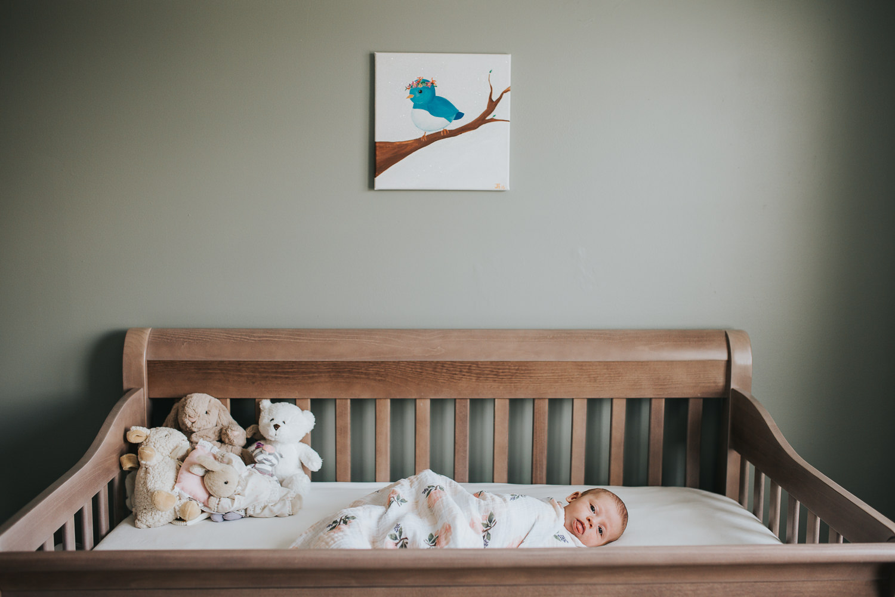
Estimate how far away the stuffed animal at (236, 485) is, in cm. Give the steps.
Edges: (193, 451), (295, 514)
Actual span ≈ 29.7 cm
Span in the image = √((295 − 193)² + (514 − 451)²) = 120 px
Focal length ≈ 520 px
Depth = focal length × actual span / span in the image = 520 × 29.7 / 120 = 128.7 cm
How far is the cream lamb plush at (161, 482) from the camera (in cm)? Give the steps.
Edges: (161, 426), (161, 525)
Actual span ≈ 24.0 cm
Span in the image = 525 − 426 = 99 px
Depth = focal length × actual span / span in the image = 520 × 24.0 / 99 = 126.1 cm
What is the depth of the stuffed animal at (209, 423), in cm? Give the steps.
Edges: (173, 406), (241, 451)
Actual span ≈ 21.6 cm
Span in the image = √((241 − 173)² + (451 − 406)²) = 82 px
Depth = focal length × actual span / span in the image = 520 × 21.6 / 82 = 137.0 cm
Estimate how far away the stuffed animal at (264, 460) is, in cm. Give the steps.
Edges: (256, 442), (277, 480)
Actual span ≈ 11.5 cm
Span in the image = √((277 − 256)² + (480 − 442)²) = 43 px
Depth = focal length × actual span / span in the image = 520 × 11.5 / 43 = 139.1 cm
